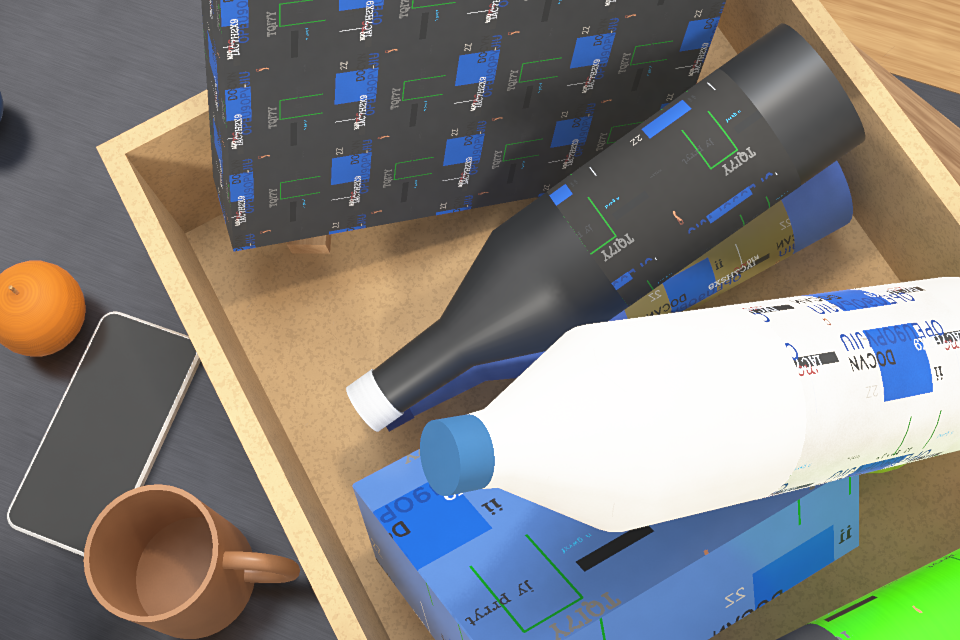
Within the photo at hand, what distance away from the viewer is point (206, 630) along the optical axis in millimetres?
793

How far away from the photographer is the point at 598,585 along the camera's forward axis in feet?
2.108

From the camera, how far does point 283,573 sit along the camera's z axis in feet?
2.488

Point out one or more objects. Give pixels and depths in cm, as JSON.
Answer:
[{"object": "bottle", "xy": [631, 217], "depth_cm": 69.2}]

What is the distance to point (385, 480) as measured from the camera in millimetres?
723

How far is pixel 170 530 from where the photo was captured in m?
0.827

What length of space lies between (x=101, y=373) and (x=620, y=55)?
38.0 cm

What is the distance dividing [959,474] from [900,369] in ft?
0.698

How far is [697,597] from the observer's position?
2.162 feet

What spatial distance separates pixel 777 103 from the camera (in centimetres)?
68.3

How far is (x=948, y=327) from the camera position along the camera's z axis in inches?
25.20

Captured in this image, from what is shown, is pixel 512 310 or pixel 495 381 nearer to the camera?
pixel 512 310

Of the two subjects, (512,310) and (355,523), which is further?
(355,523)

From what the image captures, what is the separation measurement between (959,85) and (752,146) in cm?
129.1

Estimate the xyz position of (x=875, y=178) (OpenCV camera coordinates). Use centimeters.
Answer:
(23.0, -8.2, 79.2)

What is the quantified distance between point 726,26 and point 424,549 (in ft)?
1.369

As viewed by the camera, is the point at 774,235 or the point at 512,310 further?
the point at 774,235

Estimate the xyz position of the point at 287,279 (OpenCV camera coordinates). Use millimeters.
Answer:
(-123, -26, 875)
